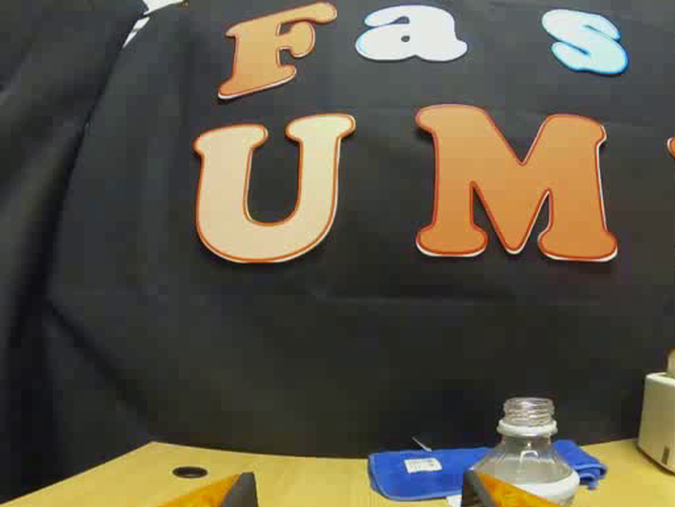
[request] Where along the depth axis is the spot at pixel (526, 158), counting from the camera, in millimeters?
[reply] 686 mm
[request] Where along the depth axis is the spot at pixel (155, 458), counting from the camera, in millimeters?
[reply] 577 mm
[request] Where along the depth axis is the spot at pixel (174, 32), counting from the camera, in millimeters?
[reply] 899 mm
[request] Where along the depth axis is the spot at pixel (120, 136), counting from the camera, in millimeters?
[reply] 816 mm
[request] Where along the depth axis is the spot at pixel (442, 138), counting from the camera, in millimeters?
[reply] 713 mm
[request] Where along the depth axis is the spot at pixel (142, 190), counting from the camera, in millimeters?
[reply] 775 mm
